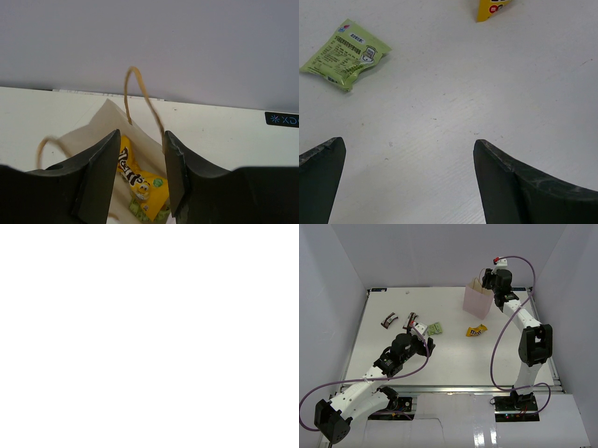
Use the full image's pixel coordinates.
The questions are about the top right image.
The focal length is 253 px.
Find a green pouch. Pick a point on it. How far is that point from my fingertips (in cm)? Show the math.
Where the fingertips would meet: pixel (407, 144), depth ~ 14.9 cm
Green pouch: pixel (345, 54), depth ~ 35.2 cm
Forward = object depth - fingertip depth = 35.2 - 14.9 = 20.3 cm
Right of the fingertips ~ -9.4 cm
Down from the fingertips ~ -10.3 cm
Distance = sqrt(forward**2 + right**2 + down**2) = sqrt(20.3**2 + (-9.4)**2 + (-10.3)**2) = 24.6 cm
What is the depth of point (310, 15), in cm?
37.7
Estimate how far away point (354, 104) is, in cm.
33.7
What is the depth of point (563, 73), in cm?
35.8
